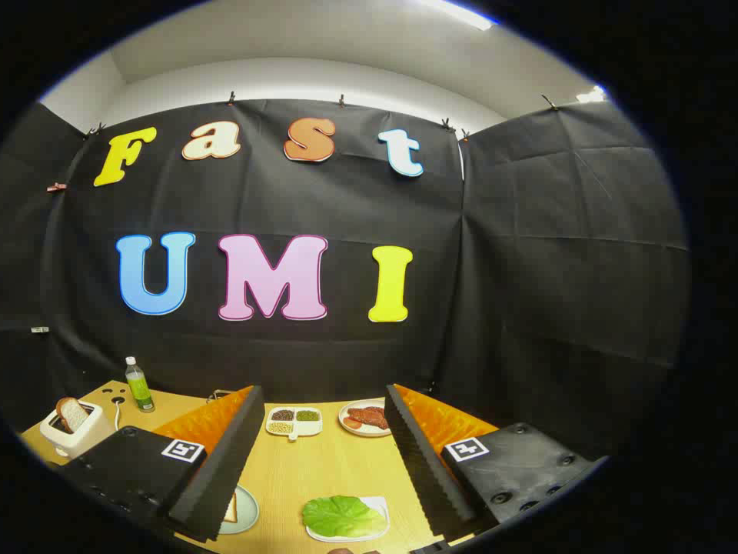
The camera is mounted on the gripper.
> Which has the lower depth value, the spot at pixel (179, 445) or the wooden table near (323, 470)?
the spot at pixel (179, 445)
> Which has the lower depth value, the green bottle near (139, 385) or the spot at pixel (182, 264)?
the green bottle near (139, 385)
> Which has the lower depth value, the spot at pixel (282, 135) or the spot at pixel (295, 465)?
the spot at pixel (295, 465)
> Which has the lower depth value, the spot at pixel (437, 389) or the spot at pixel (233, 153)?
the spot at pixel (233, 153)
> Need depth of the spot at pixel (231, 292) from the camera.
73.1 centimeters
